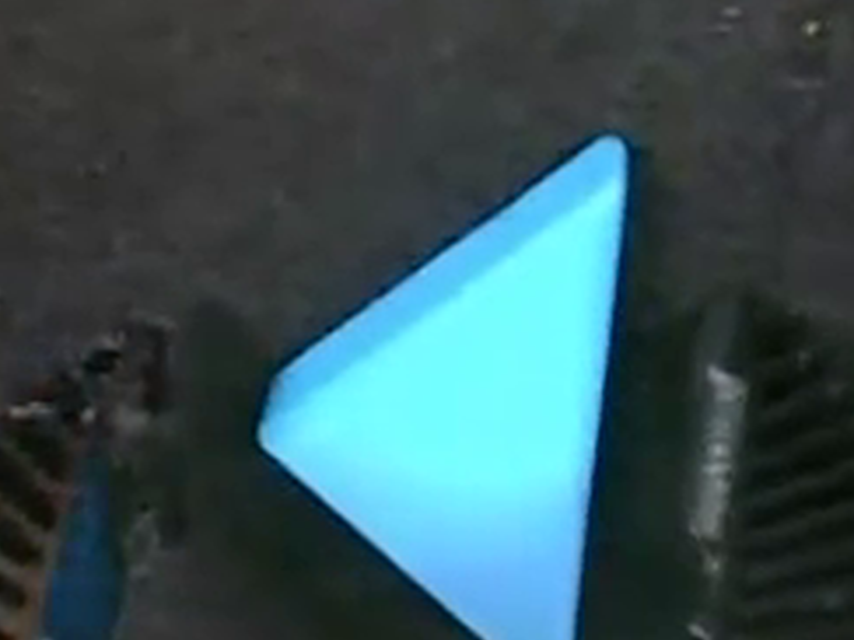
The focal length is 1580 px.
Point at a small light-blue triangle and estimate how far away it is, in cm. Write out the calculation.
Position in the image: (439, 421)
Opposite edges: (276, 382), (599, 421)
Size in the image = √((599 - 276)² + (421 - 382)²) = 325 px
Physical size ≈ 2.4 cm
Distance = focal length · physical size / size in the image = 1580 · 2.4 / 325 = 11.7 cm
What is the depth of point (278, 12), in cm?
10.7
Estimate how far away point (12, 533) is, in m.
0.103
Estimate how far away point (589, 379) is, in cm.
10.9
